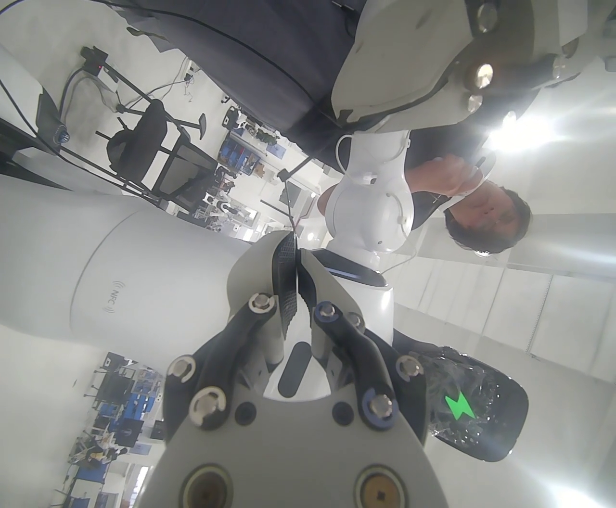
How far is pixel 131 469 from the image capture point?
3.28 metres

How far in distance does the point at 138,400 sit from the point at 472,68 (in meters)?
4.67

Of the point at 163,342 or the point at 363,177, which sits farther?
the point at 363,177

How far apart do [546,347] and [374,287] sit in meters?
5.68

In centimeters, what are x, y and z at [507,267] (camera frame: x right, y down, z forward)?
(420.4, 26.2, 444.6)

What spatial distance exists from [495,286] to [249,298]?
590.8cm

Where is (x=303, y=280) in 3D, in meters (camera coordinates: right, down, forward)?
(0.002, 0.013, 0.116)

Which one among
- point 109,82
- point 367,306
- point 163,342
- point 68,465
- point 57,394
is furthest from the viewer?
point 68,465

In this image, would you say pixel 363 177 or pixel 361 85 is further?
pixel 363 177

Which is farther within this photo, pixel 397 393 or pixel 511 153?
pixel 511 153

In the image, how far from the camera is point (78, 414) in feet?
8.98

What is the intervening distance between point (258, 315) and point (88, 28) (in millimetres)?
1530

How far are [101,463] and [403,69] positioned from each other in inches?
183.55

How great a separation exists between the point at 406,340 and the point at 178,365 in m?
0.45

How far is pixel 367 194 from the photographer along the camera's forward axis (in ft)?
1.14

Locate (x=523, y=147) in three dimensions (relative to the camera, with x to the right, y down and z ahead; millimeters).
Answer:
(4266, -2032, 4047)

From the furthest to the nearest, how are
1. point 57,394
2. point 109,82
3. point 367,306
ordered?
point 57,394
point 109,82
point 367,306

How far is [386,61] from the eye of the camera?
0.218 ft

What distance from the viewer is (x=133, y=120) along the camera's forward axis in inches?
58.19

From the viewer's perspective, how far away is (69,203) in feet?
0.80

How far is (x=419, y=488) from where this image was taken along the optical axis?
0.04 meters

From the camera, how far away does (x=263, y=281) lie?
0.10 m

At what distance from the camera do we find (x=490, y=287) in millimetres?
4476
